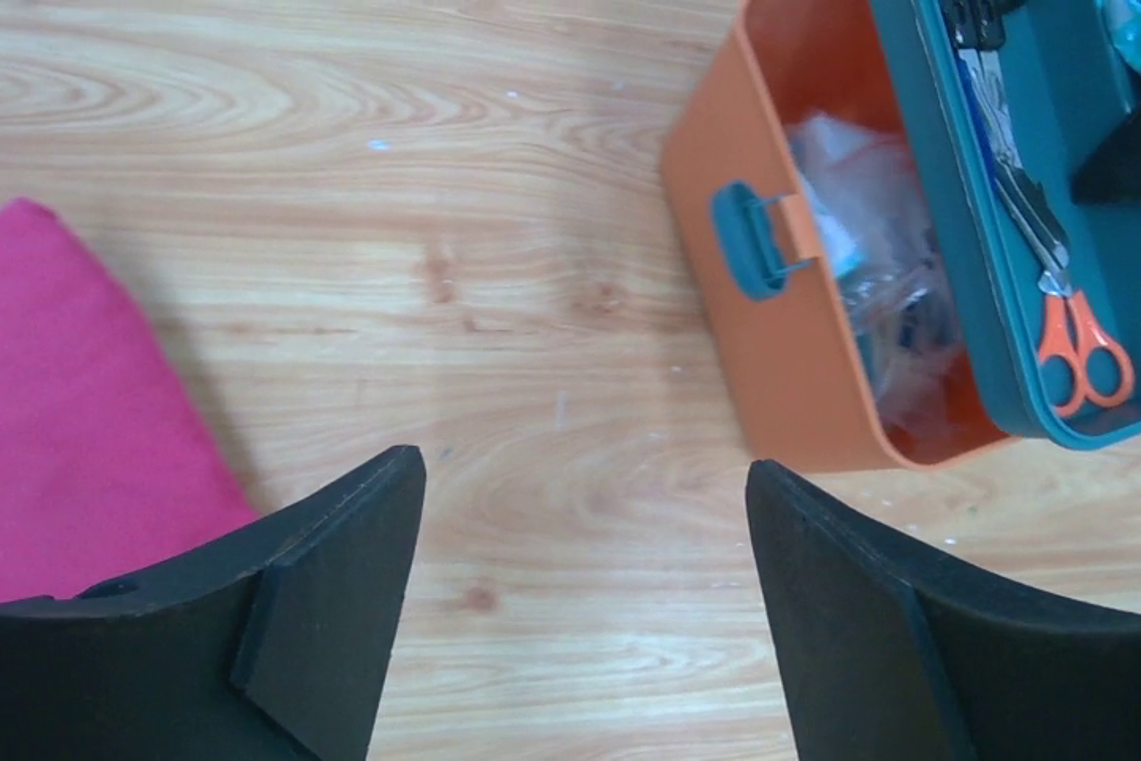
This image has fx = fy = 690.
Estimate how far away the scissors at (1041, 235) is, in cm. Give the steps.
Physical size ≈ 14.3 cm
Edges: (978, 51), (1100, 407)
Size in pixels = √((1100 − 978)² + (407 − 51)²) = 376 px
Depth = focal length × physical size ÷ size in pixels = 690 × 14.3 ÷ 376 = 26.2 cm
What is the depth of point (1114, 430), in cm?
23.2
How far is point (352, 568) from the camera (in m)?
0.11
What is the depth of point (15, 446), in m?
0.26
